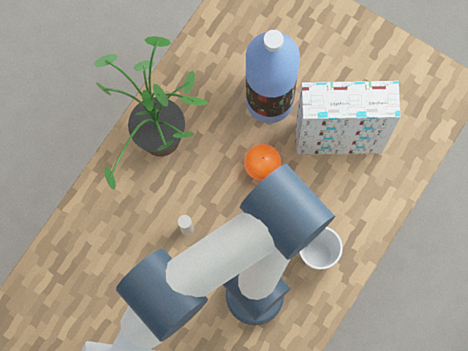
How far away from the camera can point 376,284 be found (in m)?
2.652

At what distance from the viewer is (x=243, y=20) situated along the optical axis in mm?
1877

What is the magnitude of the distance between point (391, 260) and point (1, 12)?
4.272 feet

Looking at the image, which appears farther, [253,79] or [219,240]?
[253,79]

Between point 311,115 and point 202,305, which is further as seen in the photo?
point 311,115

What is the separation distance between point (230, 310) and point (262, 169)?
0.252m

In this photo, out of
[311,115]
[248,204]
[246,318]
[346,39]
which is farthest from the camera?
[346,39]

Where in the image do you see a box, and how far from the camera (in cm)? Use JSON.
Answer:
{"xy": [346, 117], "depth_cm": 159.0}

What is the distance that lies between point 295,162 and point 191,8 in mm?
1150

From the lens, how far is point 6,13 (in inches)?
112.12

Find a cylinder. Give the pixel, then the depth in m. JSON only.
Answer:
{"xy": [186, 224], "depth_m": 1.710}

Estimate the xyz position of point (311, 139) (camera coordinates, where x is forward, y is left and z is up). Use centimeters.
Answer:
(171.1, -13.2, 6.2)

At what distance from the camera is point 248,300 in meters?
1.567

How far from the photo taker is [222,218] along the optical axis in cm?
178.9

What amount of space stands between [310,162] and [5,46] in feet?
4.358

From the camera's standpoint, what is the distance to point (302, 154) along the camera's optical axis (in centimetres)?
181.3

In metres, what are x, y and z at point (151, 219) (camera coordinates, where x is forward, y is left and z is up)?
(1.791, 0.148, -0.078)

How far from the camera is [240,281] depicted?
5.041 feet

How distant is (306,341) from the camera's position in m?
1.736
